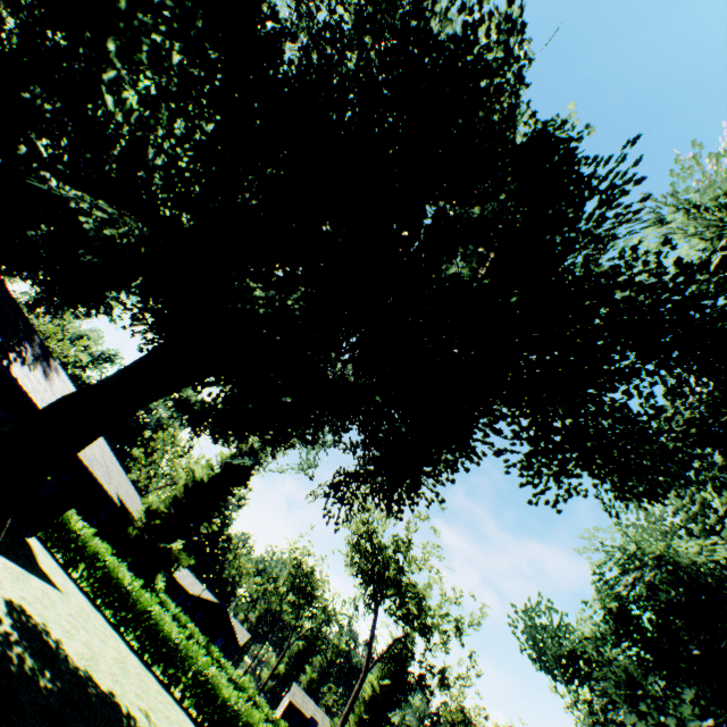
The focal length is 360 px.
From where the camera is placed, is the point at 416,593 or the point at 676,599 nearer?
the point at 676,599

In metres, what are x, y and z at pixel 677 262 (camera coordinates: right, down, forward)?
(9.24, -2.96, 10.70)

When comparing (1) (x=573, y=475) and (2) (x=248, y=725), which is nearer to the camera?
(1) (x=573, y=475)

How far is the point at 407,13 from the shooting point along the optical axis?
14.7 m

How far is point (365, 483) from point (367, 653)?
73.9 ft

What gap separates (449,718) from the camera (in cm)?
5769

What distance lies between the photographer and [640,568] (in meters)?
17.4

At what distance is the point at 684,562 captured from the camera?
56.9 ft

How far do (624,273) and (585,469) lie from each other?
8539 mm

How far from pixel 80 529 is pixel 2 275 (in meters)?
26.9

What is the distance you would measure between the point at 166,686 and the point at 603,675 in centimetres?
2235

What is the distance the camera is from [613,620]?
1917cm

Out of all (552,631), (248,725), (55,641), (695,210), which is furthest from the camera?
(552,631)

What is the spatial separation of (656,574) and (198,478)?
3932 centimetres

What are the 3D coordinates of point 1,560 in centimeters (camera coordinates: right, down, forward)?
(-1211, 660, 1216)

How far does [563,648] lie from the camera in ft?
66.6

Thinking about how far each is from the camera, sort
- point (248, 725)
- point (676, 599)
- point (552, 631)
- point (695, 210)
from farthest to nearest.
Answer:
point (552, 631) > point (248, 725) > point (676, 599) > point (695, 210)

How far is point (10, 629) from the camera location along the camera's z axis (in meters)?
8.73

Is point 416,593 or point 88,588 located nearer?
point 88,588

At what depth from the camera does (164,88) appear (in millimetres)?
9633

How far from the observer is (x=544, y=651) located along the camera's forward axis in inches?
827

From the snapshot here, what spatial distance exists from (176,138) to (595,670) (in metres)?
29.8

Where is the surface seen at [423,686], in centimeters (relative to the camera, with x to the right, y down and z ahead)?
(500, 2712, 3050)
